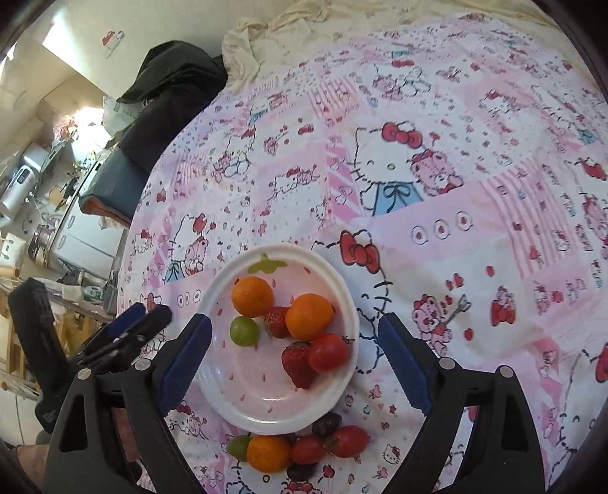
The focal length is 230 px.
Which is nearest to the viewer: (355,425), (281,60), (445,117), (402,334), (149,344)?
(402,334)

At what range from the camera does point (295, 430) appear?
0.157m

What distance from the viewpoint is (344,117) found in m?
0.296

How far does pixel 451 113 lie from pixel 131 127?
796mm

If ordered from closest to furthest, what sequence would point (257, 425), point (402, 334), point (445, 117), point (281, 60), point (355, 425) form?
point (402, 334)
point (355, 425)
point (257, 425)
point (445, 117)
point (281, 60)

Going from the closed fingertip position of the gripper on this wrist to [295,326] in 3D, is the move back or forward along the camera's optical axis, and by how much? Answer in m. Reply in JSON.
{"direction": "forward", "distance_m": 0.065}

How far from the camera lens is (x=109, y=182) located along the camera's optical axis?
425 millimetres

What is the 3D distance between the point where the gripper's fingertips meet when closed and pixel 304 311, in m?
0.064

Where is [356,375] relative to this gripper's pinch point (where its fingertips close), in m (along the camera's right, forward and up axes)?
(0.050, 0.041, -0.066)

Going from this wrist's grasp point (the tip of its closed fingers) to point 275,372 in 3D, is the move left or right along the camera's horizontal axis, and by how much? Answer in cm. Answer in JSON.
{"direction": "left", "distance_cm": 2.1}

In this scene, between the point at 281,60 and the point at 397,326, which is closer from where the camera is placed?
the point at 397,326

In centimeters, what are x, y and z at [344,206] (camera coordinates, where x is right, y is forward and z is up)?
(5.0, 22.9, 4.6)

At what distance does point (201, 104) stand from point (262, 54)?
0.373 metres

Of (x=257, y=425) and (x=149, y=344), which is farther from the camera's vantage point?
(x=149, y=344)

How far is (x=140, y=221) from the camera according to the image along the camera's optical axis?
0.418 metres

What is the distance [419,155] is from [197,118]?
583 millimetres

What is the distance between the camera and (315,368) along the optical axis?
17.2cm

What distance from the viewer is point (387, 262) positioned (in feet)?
0.619

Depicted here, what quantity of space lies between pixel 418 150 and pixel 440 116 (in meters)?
0.072

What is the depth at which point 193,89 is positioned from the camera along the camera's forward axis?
78.5 cm

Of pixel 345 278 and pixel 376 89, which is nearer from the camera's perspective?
pixel 345 278

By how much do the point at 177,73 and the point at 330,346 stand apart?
1.156 meters

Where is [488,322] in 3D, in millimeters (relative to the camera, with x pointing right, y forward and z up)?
(150, 128, -54)

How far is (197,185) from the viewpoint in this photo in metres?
0.416

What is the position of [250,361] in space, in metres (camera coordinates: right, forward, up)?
(-0.049, 0.237, -0.120)

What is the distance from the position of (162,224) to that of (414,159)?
426mm

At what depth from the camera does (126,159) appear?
476 millimetres
